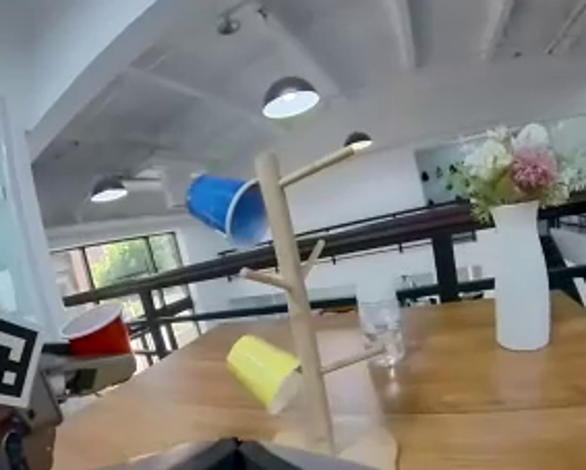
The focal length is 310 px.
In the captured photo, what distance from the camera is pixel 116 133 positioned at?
4.263m

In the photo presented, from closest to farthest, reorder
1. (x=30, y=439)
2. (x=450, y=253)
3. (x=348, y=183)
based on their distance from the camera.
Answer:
1. (x=30, y=439)
2. (x=450, y=253)
3. (x=348, y=183)

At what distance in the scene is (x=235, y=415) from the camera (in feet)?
1.412

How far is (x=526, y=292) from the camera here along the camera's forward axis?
17.43 inches

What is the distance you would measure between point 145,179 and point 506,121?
6.091 m

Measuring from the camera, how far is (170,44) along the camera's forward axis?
3.067 m

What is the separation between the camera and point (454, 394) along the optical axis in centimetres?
38.0

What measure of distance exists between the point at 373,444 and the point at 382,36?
16.868 feet

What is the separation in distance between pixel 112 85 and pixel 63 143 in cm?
139.3

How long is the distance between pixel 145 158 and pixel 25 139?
3531 millimetres

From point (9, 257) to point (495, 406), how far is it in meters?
2.314

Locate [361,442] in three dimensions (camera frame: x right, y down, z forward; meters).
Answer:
(0.086, 0.232, 0.310)

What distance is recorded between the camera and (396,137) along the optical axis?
5.756 meters

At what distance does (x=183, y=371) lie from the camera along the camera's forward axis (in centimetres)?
64.2

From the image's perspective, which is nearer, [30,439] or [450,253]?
[30,439]

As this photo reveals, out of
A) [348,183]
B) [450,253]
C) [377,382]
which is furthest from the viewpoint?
[348,183]

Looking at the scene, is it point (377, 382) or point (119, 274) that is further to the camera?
point (119, 274)

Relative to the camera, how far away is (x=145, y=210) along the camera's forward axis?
5028mm

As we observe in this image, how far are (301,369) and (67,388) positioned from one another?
0.222 m

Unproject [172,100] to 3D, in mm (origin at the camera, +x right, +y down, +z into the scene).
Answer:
(-1621, -1945, 4114)

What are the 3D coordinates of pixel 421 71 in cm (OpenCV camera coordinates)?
(226.4, -286.5, 522.5)

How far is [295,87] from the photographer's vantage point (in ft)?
8.303

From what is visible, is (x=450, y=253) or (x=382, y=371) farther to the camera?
(x=450, y=253)
